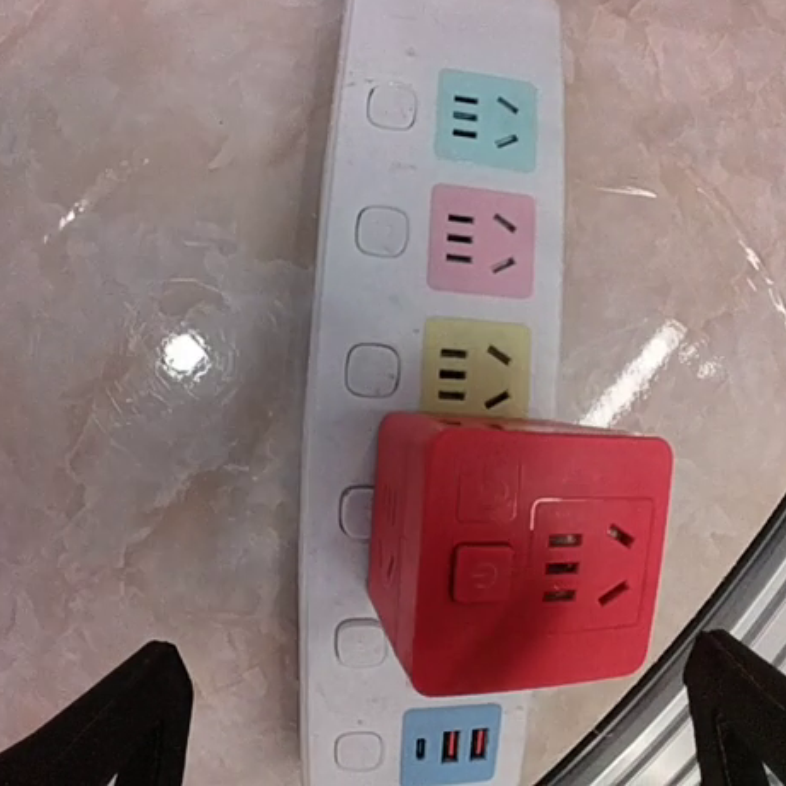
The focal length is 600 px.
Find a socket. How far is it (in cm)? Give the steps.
Position in the image: (481, 227)
Edges: (430, 237), (533, 244)
Apparent size = sqrt((533 - 430)^2 + (244 - 237)^2) = 103 px
Actual size ≈ 3.3 cm
Distance from the camera = focal length * actual size / apparent size = 600 * 3.3 / 103 = 19.2 cm
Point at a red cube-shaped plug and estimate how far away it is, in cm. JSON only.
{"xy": [519, 543], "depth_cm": 12.1}
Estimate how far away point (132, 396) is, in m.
0.188
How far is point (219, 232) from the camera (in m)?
0.195
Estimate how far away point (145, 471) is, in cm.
18.9
